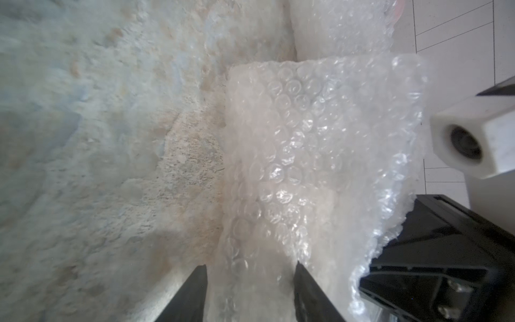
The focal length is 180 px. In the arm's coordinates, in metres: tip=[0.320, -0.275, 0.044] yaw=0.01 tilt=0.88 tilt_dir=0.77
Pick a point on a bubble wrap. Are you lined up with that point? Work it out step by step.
Bubble wrap: at (337, 27)
Where the gripper would land if it went straight down: (223, 250)
Error right in the picture ~ 0.075 m
Error up in the picture ~ 0.158 m
Picture right, in the arm's axes = (cos(yaw), sin(yaw)) = (cos(0.01), sin(0.01)) = (1.000, 0.010)
Picture up, in the arm's axes = (-sin(yaw), cos(yaw)) = (-0.010, 1.000)
Move = error right * picture right + error up * picture up = 0.075 * (1.000, 0.010) + 0.158 * (-0.010, 1.000) = (0.073, 0.159) m
Goal = tip + move = (0.320, -0.275) + (0.073, 0.159) = (0.393, -0.116) m
Length of the move = sqrt(0.073**2 + 0.159**2) = 0.175 m
Lined up (within 0.02 m)? 0.175 >= 0.02, so no
